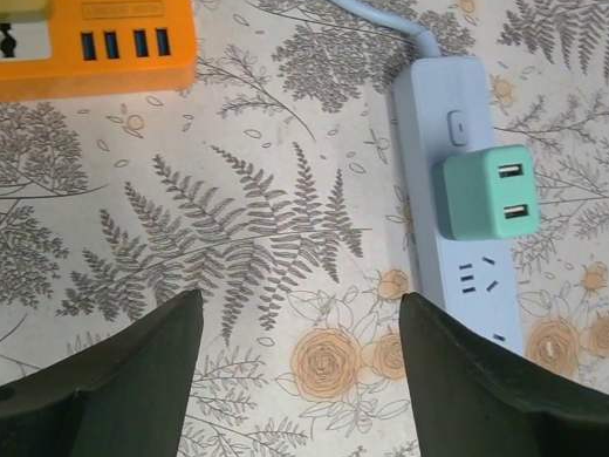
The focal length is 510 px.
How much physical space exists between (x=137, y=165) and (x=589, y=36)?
287 millimetres

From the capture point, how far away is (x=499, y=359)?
0.093 m

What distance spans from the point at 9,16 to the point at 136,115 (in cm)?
6.6

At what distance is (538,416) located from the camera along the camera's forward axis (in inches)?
2.44

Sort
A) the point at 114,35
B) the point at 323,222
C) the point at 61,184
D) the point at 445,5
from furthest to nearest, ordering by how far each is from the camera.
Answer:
the point at 445,5 → the point at 323,222 → the point at 61,184 → the point at 114,35

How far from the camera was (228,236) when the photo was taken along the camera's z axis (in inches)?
10.25

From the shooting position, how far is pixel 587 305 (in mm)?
314

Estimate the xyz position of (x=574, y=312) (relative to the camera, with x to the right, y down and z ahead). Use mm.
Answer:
(170, 53, 312)

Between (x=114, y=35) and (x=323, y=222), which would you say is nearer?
(x=114, y=35)

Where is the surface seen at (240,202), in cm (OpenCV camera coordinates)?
(-3.3, -1.4, 26.2)

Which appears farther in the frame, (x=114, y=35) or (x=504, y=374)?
(x=114, y=35)

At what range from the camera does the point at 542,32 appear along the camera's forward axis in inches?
12.16

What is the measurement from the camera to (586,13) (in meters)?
0.317

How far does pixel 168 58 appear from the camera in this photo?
0.225 m

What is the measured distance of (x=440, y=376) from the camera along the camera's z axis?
10.5cm

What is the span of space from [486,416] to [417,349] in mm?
47

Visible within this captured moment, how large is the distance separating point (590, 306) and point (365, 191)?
167 millimetres

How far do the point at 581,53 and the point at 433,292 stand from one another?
7.31 inches

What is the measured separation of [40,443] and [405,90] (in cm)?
24.0

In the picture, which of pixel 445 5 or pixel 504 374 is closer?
pixel 504 374

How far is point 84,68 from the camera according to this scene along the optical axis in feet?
0.711

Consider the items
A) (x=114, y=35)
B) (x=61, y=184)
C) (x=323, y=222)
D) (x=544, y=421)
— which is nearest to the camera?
(x=544, y=421)

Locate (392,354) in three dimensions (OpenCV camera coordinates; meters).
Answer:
(0.050, 0.071, 0.281)
